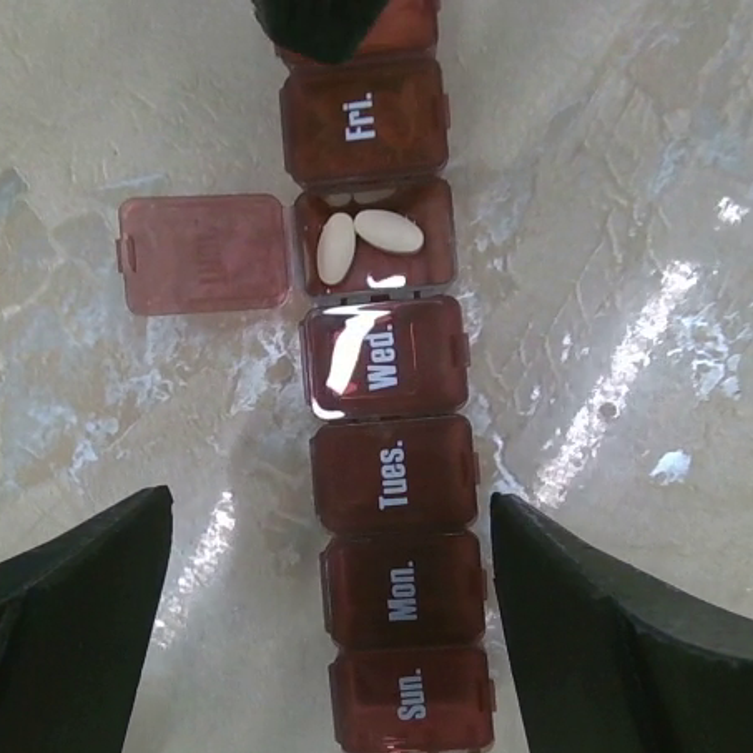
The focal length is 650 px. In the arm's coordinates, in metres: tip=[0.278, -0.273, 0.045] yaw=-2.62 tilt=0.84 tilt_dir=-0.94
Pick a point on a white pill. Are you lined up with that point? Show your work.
White pill: pixel (389, 231)
Where the gripper would land if it went straight down: (335, 504)
Error right in the image ~ 0.013 m
Error up in the image ~ 0.066 m
Image right, in the arm's axes = (cos(yaw), sin(yaw)) = (cos(-2.62), sin(-2.62)) = (-0.867, -0.498)
Image up, in the arm's axes = (-sin(yaw), cos(yaw)) = (0.498, -0.867)
Move = error right * image right + error up * image up = 0.013 * (-0.867, -0.498) + 0.066 * (0.498, -0.867) = (0.022, -0.064) m
New position = tip + move = (0.278, -0.273) + (0.022, -0.064) = (0.300, -0.337) m
Distance to move = sqrt(0.022**2 + (-0.064)**2) = 0.068 m
Lined up (within 0.02 m)? 0.068 >= 0.02, so no
